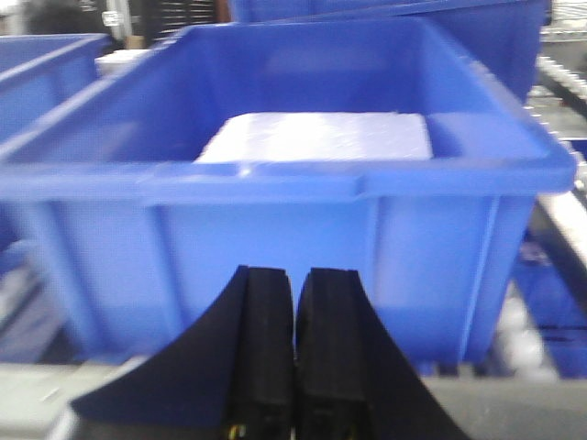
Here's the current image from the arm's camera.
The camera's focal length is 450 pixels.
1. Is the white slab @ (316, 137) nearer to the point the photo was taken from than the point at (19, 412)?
No
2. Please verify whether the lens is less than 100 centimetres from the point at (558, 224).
Yes
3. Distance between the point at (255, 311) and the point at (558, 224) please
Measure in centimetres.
46.8 centimetres
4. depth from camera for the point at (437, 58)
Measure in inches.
20.2 inches
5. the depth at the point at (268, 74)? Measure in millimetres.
675 millimetres
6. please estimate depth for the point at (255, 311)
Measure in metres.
0.098 metres
